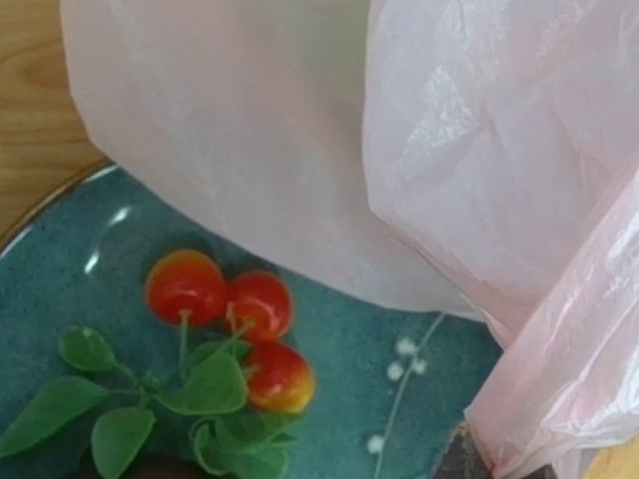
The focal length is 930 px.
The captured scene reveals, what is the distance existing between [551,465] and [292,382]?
20.1 centimetres

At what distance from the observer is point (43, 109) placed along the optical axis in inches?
12.88

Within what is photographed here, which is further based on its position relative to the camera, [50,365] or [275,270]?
[275,270]

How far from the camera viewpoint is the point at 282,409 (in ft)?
1.025

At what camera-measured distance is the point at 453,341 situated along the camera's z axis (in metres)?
0.374

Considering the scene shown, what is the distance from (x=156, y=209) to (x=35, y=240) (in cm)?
3.9

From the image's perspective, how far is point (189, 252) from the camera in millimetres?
322

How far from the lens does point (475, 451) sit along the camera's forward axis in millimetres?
125

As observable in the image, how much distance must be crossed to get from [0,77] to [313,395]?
14.9 centimetres

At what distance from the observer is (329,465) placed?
357 mm

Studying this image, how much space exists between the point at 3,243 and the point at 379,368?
142mm

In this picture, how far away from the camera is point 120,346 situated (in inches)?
12.65

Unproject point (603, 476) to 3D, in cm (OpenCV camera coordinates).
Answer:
(13.5, 11.3, 42.2)

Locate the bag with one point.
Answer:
(603,63)

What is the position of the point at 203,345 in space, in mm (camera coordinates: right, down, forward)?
(-37, 36, 320)

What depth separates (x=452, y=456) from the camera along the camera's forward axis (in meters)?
0.126
